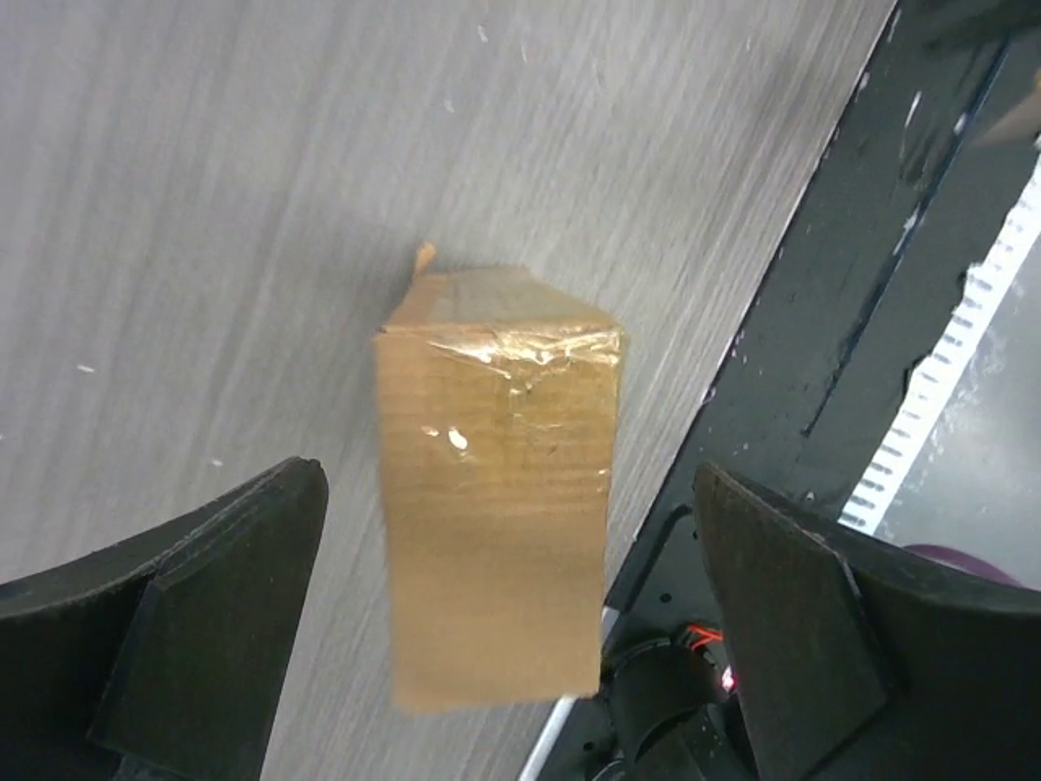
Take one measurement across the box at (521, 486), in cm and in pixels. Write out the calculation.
True span ≈ 4.9 cm
Edge pixels: (383, 492), (609, 483)
Apparent span = √((609 − 383)² + (492 − 483)²) = 226 px
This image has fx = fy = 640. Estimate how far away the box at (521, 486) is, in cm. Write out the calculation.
Depth = focal length × true span / apparent span = 640 × 4.9 / 226 = 13.9 cm
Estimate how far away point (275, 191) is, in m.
0.291
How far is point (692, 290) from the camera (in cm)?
32.1
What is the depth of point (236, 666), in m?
0.107
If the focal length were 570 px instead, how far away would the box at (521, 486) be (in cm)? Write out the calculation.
Depth = focal length × true span / apparent span = 570 × 4.9 / 226 = 12.4 cm
